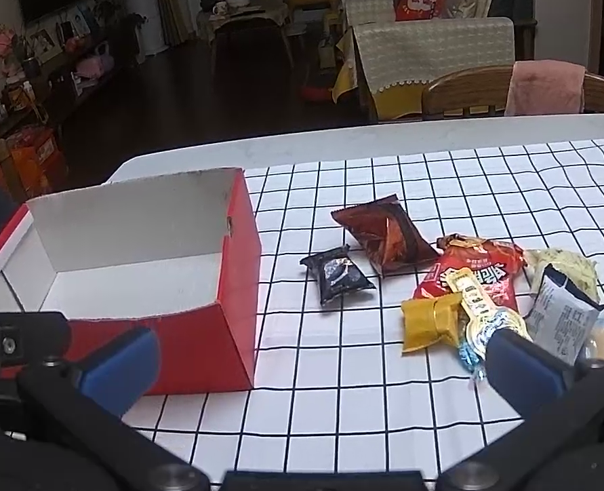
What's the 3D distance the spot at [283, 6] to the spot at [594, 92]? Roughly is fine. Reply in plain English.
I'd say 2999 millimetres.

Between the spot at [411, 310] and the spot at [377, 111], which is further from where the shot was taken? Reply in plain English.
Looks like the spot at [377, 111].

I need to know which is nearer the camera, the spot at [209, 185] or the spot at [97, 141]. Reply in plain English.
The spot at [209, 185] sits closer.

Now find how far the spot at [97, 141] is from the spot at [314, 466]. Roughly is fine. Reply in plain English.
roughly 2932 millimetres

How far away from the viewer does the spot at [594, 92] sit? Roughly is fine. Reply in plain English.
That's 824 millimetres.

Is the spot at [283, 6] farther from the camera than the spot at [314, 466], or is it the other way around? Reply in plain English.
The spot at [283, 6] is farther.

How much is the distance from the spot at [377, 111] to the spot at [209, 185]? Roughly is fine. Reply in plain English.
My estimate is 1785 millimetres.

